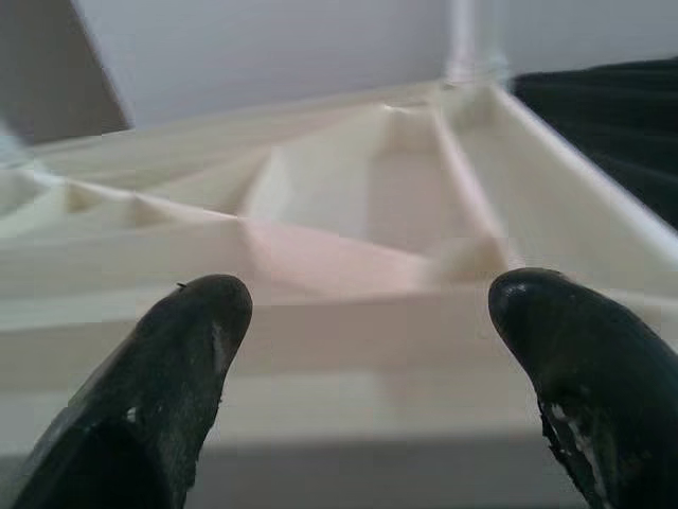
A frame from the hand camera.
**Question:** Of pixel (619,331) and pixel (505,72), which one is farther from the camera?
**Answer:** pixel (505,72)

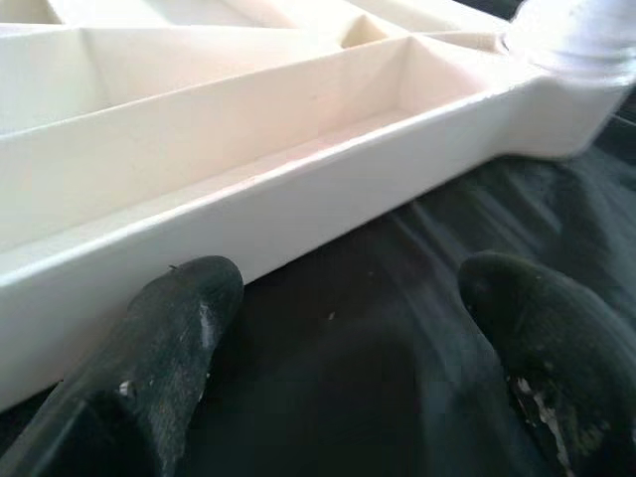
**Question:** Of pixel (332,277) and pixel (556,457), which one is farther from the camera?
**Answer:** pixel (332,277)

